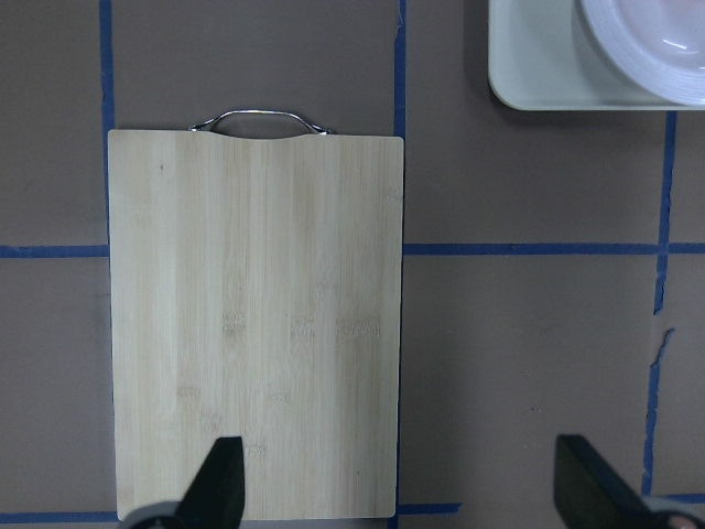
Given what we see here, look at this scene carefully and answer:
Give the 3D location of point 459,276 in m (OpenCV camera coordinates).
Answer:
(0.092, 0.008, 0.451)

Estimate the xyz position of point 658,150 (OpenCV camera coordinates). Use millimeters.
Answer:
(266, -102, 448)

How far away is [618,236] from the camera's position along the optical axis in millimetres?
453

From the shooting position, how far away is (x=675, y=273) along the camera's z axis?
0.457 m

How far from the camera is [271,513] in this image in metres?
0.452

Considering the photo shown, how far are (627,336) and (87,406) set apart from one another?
0.484 m

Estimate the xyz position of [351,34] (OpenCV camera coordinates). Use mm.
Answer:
(-3, -195, 429)

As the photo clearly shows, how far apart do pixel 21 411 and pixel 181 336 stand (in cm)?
15.8

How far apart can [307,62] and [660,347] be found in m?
0.402

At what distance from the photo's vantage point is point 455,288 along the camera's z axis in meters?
0.452

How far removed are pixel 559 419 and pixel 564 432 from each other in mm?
14

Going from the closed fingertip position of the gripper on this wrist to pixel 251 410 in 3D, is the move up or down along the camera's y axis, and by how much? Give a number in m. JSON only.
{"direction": "down", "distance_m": 0.068}

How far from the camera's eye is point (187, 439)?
443 millimetres

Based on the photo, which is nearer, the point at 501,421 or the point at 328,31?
the point at 328,31

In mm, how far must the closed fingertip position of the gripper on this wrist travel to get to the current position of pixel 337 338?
285

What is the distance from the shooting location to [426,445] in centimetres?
46.4

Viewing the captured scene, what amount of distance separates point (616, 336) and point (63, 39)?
539 mm

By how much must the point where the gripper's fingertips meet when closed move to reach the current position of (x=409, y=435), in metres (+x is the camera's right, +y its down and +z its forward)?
(0.036, 0.096, 0.302)

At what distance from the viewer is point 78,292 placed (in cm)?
43.7

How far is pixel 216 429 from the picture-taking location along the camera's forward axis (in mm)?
443

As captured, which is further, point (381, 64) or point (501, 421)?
point (501, 421)

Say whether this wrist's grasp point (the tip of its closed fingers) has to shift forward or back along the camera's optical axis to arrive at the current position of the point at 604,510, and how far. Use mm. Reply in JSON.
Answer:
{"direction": "back", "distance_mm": 44}

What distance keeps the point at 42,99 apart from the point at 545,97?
0.422 m

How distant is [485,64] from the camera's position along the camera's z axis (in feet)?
1.431
